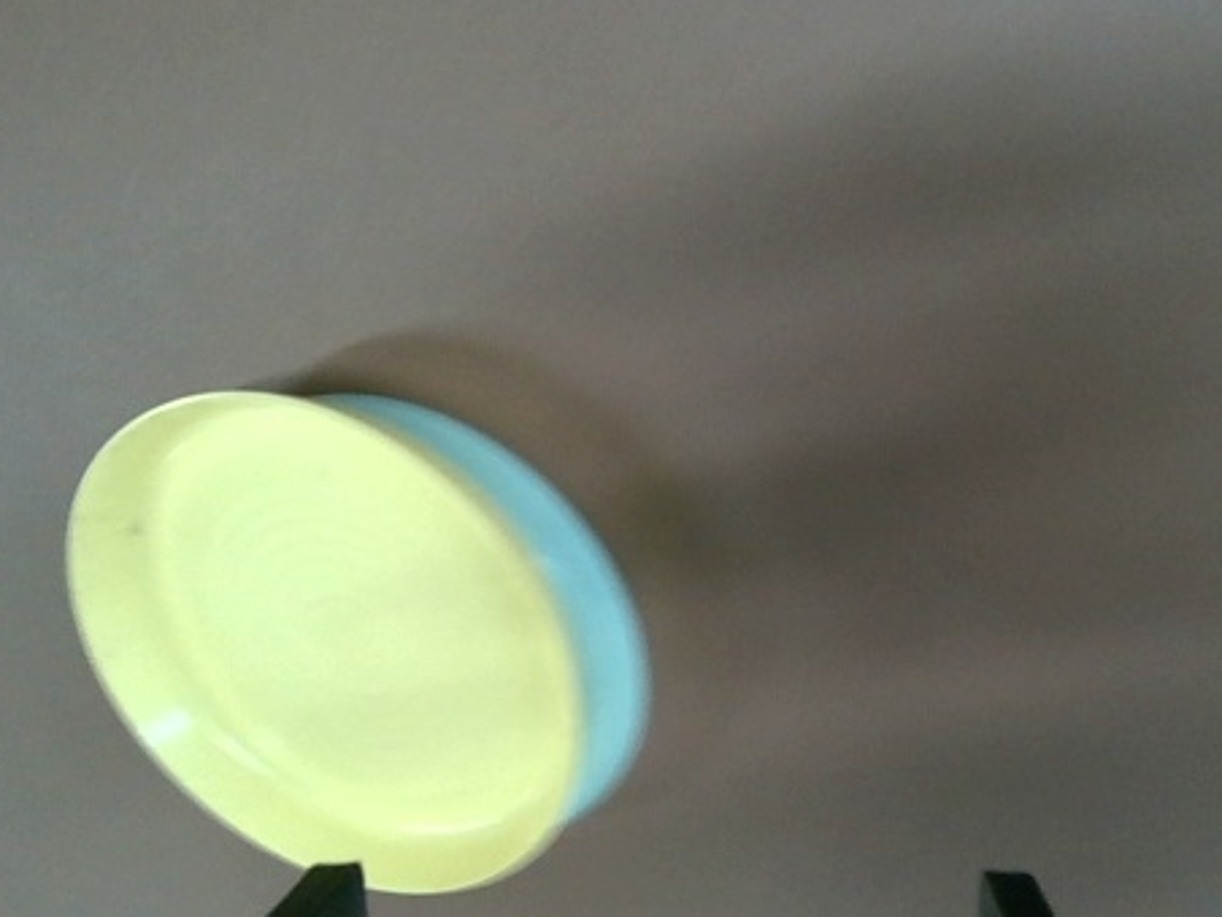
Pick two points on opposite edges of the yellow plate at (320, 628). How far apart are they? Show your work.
Actual size ≈ 17.7 cm
Edge pixels: (121, 430), (540, 848)
Size in pixels = √((540 − 121)² + (848 − 430)²) = 592 px
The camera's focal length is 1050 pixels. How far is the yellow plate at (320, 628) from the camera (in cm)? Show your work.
Depth = focal length × actual size / size in pixels = 1050 × 17.7 / 592 = 31.4 cm
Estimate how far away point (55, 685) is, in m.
0.43
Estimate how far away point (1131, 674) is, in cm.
29.9
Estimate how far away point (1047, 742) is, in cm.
31.6
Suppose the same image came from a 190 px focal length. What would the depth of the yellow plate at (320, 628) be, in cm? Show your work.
Depth = focal length × actual size / size in pixels = 190 × 17.7 / 592 = 5.7 cm
